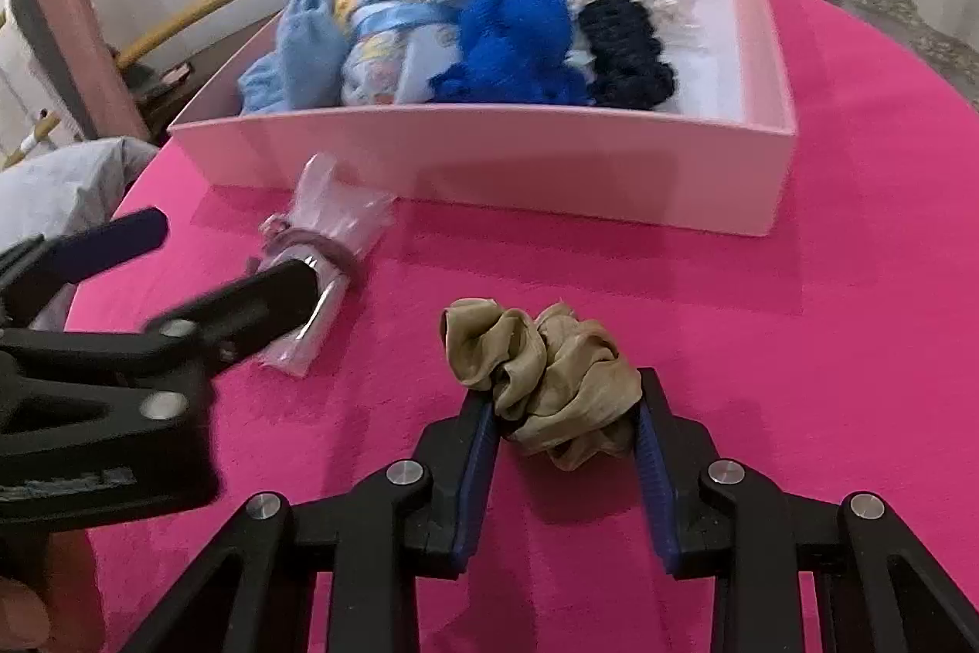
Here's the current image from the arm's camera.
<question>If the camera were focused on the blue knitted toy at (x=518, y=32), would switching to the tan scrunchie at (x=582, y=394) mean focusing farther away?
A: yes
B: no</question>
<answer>B: no</answer>
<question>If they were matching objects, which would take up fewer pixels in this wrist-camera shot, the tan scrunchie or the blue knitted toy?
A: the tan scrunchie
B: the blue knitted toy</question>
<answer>B: the blue knitted toy</answer>
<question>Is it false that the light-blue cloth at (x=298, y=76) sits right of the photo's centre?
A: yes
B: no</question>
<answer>A: yes</answer>
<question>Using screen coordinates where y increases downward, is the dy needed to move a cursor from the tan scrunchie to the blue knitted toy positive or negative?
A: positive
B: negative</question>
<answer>B: negative</answer>
